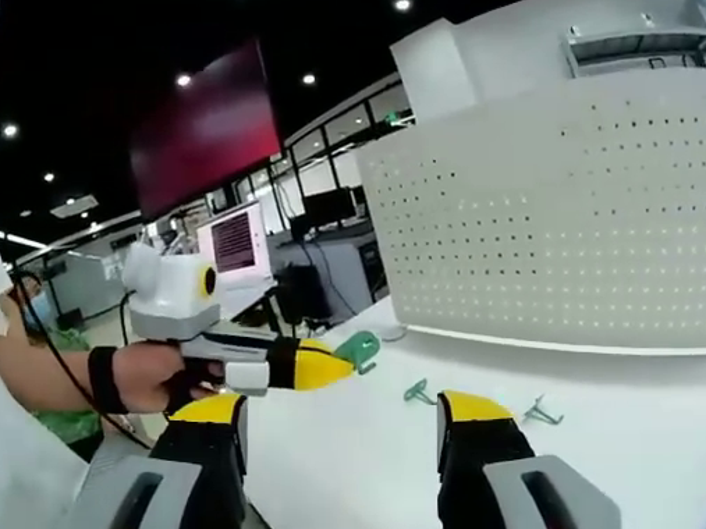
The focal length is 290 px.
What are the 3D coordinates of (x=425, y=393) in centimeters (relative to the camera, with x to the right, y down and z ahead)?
(10.5, 18.5, 38.7)

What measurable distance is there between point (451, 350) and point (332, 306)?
7.472 feet

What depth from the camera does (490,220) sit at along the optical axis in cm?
39.2

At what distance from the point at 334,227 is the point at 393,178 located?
2.688 meters

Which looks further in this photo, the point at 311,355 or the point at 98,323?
the point at 98,323

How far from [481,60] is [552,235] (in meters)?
2.773

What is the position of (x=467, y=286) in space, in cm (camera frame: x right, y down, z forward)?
(18.8, 3.6, 45.9)

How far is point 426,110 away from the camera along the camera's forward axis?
8.205 feet

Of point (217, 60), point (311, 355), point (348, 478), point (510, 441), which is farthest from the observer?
point (217, 60)

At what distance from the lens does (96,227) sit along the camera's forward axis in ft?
13.583

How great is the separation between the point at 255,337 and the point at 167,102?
2.739 feet

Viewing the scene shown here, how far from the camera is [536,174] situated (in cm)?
31.8

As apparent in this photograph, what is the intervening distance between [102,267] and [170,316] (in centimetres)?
622.6

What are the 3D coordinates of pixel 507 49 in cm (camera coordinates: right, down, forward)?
(144.4, -195.4, 187.9)

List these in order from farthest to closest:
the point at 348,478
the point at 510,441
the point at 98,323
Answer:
the point at 98,323
the point at 348,478
the point at 510,441

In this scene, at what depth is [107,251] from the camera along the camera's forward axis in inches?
169.09

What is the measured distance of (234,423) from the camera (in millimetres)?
80

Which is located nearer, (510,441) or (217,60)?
(510,441)

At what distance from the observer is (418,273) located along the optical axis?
20.77 inches

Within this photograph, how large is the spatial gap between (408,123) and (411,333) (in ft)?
11.407

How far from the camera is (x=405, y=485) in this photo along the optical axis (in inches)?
9.47

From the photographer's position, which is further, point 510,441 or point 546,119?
point 546,119

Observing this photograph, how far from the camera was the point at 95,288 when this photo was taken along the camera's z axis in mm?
4098
